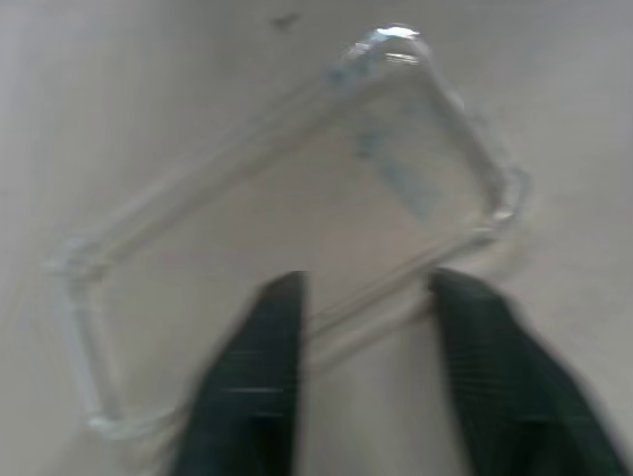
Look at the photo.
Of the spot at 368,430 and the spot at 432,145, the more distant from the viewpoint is the spot at 432,145.
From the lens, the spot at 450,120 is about 11 cm away.
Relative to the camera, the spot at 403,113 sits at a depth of 11 cm.
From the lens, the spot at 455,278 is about 10 cm away.
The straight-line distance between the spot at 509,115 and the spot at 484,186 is 2 cm.
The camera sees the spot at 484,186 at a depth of 10 cm.
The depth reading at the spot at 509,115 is 11 cm.
